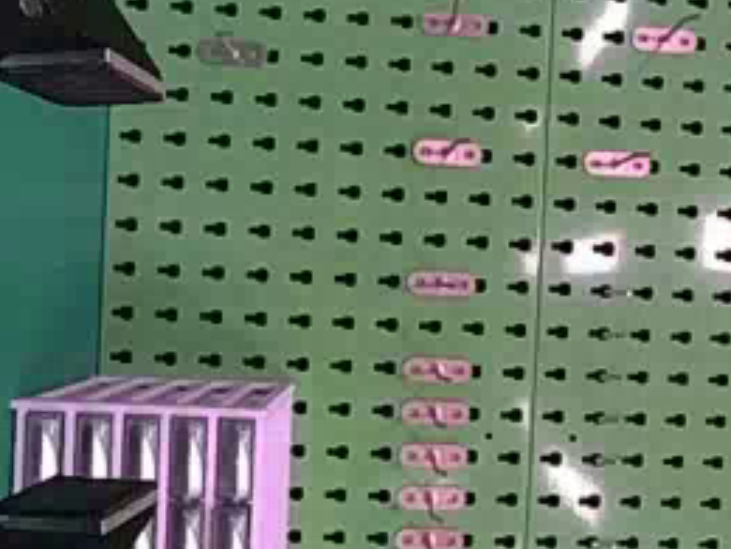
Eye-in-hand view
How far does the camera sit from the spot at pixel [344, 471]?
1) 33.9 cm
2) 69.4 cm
2
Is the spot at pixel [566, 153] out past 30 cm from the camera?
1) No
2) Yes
2
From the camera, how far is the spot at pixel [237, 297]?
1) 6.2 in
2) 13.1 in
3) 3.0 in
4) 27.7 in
4
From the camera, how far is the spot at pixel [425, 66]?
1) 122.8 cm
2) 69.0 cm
2
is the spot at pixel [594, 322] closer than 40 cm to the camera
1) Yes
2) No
2
